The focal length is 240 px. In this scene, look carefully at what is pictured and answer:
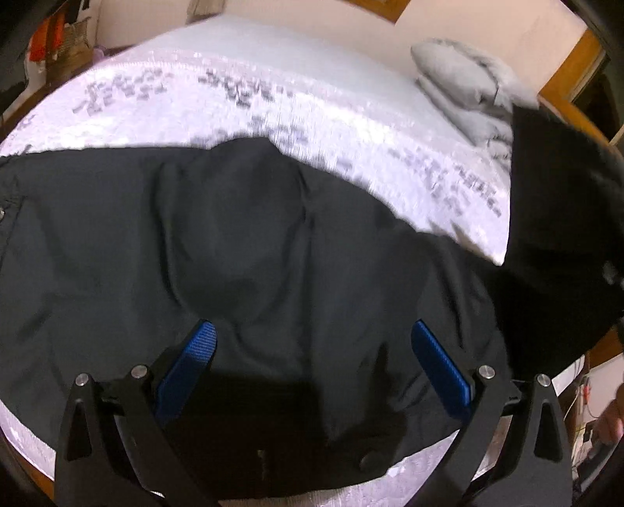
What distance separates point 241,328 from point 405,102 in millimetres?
885

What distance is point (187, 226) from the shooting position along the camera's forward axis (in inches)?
5.44

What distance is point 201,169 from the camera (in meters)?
0.15

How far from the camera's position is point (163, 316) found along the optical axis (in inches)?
4.84

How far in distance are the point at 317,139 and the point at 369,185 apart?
100mm

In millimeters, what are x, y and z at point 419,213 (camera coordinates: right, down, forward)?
(147, -61, 307)

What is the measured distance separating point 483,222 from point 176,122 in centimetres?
54.5

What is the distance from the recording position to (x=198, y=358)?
8.8 cm

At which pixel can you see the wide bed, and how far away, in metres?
[273, 90], 0.364 metres

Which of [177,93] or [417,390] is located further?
[177,93]

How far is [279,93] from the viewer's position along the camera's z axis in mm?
365

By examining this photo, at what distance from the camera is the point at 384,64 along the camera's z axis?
42.25 inches

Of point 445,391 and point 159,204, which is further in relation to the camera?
point 159,204

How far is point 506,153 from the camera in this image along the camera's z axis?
78.4 centimetres

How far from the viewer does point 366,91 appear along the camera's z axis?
1.925 ft

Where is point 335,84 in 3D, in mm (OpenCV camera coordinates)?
(61, -468, 528)

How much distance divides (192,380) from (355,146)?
14.22 inches

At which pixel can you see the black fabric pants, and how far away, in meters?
[176,250], 0.133 meters

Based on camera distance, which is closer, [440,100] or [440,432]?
[440,432]
